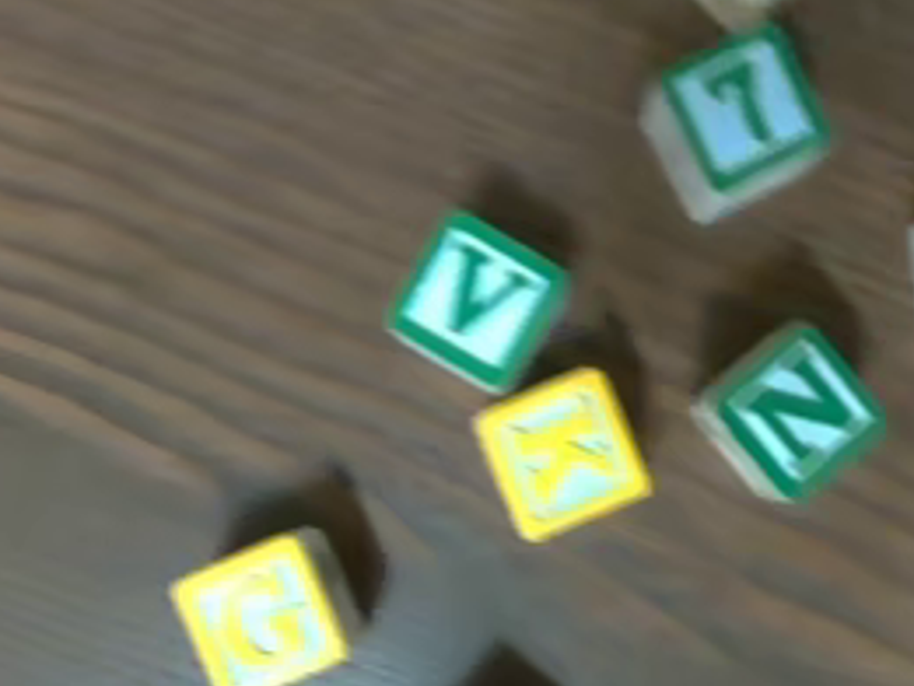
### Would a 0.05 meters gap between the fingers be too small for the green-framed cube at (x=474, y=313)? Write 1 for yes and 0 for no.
0

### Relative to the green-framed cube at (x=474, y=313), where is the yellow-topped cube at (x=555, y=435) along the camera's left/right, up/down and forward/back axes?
0.018 meters right, then 0.027 meters down, then 0.001 meters forward

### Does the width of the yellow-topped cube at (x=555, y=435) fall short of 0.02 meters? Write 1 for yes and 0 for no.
0

